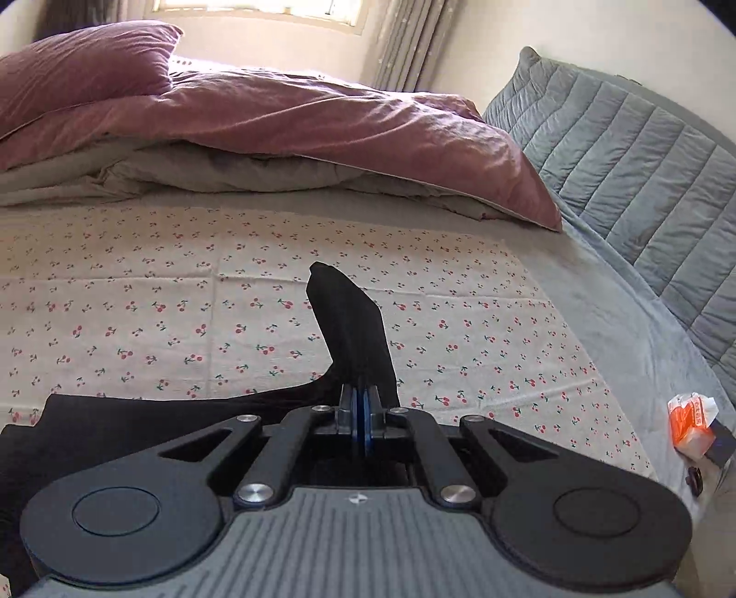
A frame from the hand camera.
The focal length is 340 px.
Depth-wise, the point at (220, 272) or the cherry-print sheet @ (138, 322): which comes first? The cherry-print sheet @ (138, 322)
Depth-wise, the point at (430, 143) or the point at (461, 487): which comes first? The point at (461, 487)
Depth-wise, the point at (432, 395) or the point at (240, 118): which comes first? The point at (432, 395)
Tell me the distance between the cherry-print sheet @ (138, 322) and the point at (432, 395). 32.1cm
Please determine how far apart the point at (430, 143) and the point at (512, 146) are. 32.5cm
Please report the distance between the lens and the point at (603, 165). 81.5cm
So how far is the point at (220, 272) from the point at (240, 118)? 28.9cm
